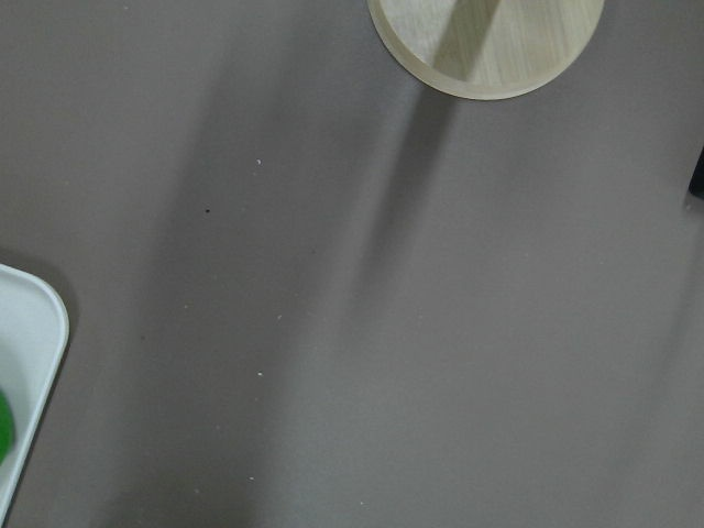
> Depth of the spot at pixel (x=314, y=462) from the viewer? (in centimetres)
The spot at pixel (x=314, y=462) sits about 31.6cm away.
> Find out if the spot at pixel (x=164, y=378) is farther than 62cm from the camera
no
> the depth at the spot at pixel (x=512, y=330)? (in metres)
0.320m from the camera.
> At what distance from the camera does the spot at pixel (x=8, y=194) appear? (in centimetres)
Its depth is about 30.9cm.
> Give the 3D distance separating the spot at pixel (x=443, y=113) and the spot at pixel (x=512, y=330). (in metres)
Best guess: 0.143m.
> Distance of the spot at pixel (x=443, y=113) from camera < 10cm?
no
